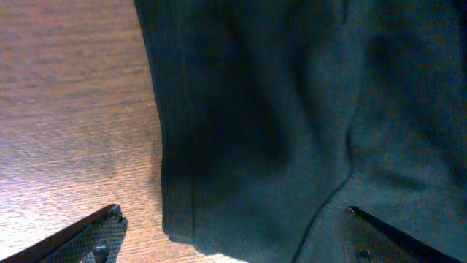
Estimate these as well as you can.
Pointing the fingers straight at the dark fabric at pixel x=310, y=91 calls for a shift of 4 cm right and 4 cm up.
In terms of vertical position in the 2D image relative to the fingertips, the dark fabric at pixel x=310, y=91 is further up.
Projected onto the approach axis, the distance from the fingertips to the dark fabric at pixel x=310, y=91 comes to 5 cm.
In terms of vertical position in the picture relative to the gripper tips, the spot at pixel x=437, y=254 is further down.
